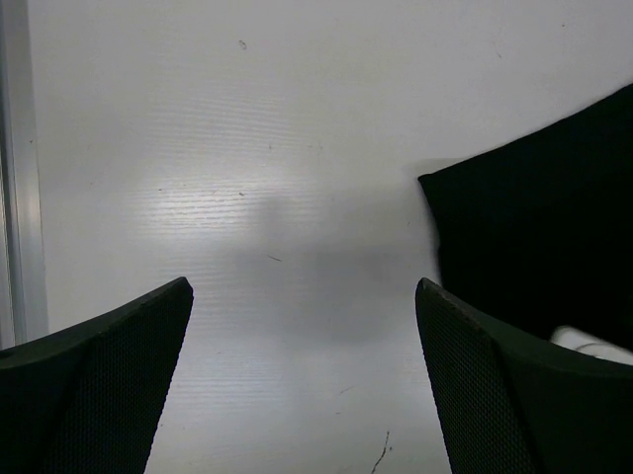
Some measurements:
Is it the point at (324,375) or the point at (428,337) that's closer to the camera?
point at (428,337)
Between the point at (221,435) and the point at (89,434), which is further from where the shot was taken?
point at (221,435)
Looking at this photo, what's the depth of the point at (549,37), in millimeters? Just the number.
333
